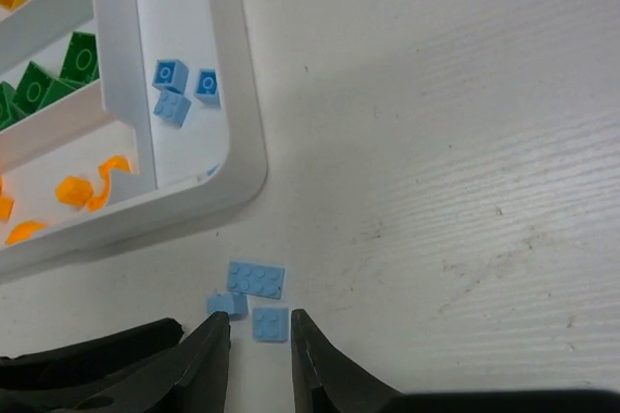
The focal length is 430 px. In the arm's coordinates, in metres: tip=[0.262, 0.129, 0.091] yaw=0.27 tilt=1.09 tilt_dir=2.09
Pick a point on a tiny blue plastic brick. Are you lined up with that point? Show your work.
Tiny blue plastic brick: pixel (205, 91)
Where the gripper would land if lowered straight down: (325, 323)
Error right in the picture ≈ -0.061 m
Error up in the picture ≈ 0.131 m
Picture right, in the arm's axes = (cos(yaw), sin(yaw)) = (cos(0.27), sin(0.27)) = (0.964, 0.267)
Picture up, in the arm's axes = (-sin(yaw), cos(yaw)) = (-0.267, 0.964)
Move = error right × picture right + error up × picture up = -0.061 × (0.964, 0.267) + 0.131 × (-0.267, 0.964) = (-0.094, 0.110) m
New position = tip + move = (0.262, 0.129) + (-0.094, 0.110) = (0.168, 0.239) m
Distance to move = √((-0.094)² + 0.110²) = 0.145 m
Lined up (within 0.02 m)? 0.145 ≥ 0.02, so no
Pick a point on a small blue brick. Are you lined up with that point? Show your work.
Small blue brick: pixel (270, 321)
Where the gripper would land if lowered straight down: (325, 323)
Error right in the picture ≈ -0.024 m
Error up in the picture ≈ 0.002 m
Picture right, in the arm's axes = (cos(yaw), sin(yaw)) = (cos(0.27), sin(0.27)) = (0.964, 0.267)
Picture up, in the arm's axes = (-sin(yaw), cos(yaw)) = (-0.267, 0.964)
Move = error right × picture right + error up × picture up = -0.024 × (0.964, 0.267) + 0.002 × (-0.267, 0.964) = (-0.024, -0.004) m
New position = tip + move = (0.262, 0.129) + (-0.024, -0.004) = (0.238, 0.125) m
Distance to move = √((-0.024)² + (-0.004)²) = 0.024 m
Lined up (within 0.02 m)? 0.024 ≥ 0.02, so no
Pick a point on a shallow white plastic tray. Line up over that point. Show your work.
Shallow white plastic tray: pixel (187, 184)
Where the gripper would land if lowered straight down: (325, 323)
Error right in the picture ≈ -0.048 m
Error up in the picture ≈ 0.064 m
Picture right, in the arm's axes = (cos(yaw), sin(yaw)) = (cos(0.27), sin(0.27)) = (0.964, 0.267)
Picture up, in the arm's axes = (-sin(yaw), cos(yaw)) = (-0.267, 0.964)
Move = error right × picture right + error up × picture up = -0.048 × (0.964, 0.267) + 0.064 × (-0.267, 0.964) = (-0.063, 0.049) m
New position = tip + move = (0.262, 0.129) + (-0.063, 0.049) = (0.199, 0.178) m
Distance to move = √((-0.063)² + 0.049²) = 0.080 m
Lined up before the move (within 0.02 m)? 0.080 ≥ 0.02, so no
